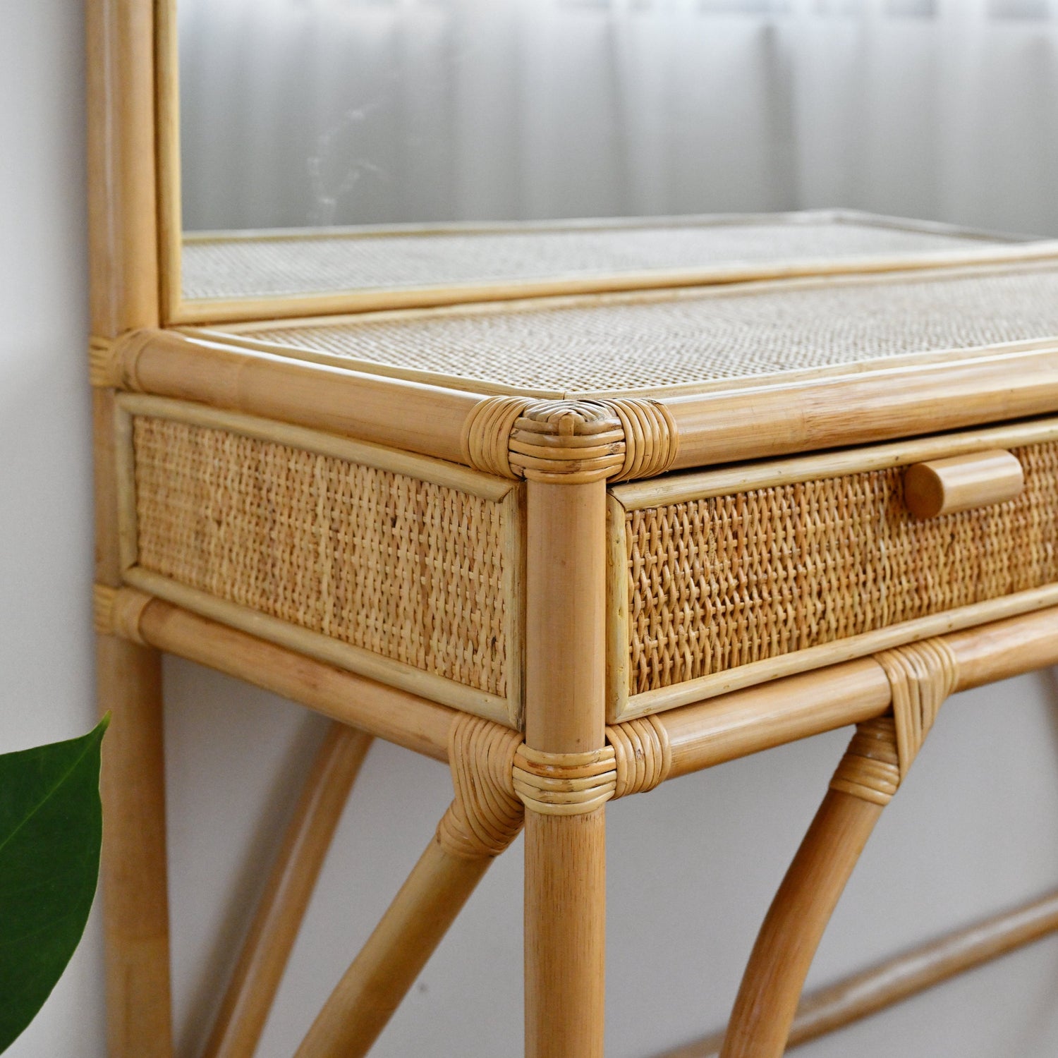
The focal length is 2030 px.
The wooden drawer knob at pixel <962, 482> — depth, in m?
0.95 m.
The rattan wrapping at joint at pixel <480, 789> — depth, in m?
0.89 m.
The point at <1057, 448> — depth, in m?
1.02 m.
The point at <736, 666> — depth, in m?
0.91 m.
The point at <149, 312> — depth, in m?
1.08 m.
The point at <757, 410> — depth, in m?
0.88 m.
